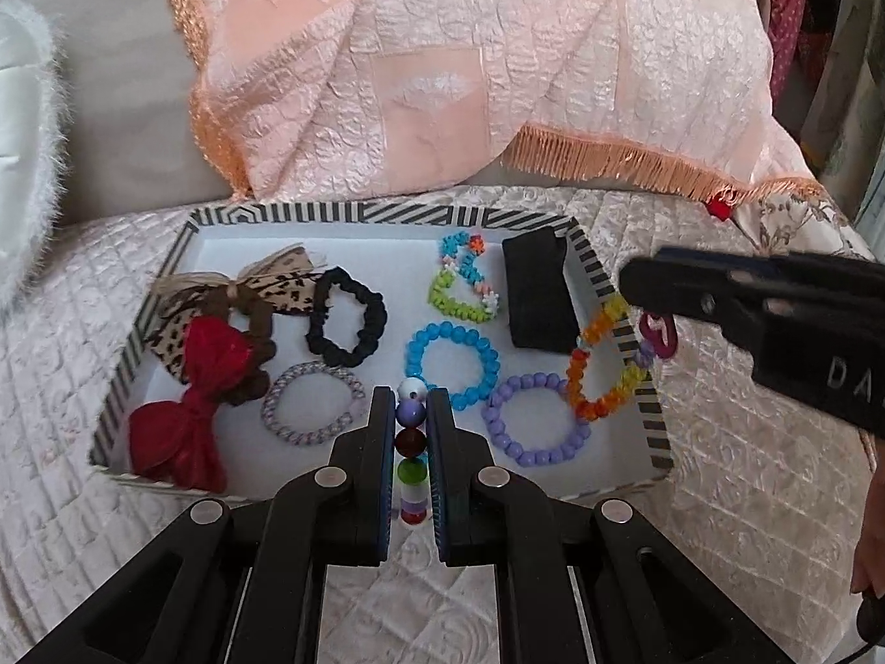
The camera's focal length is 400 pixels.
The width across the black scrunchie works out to 5 cm.
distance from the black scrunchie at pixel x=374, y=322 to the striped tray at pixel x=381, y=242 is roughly 9 cm
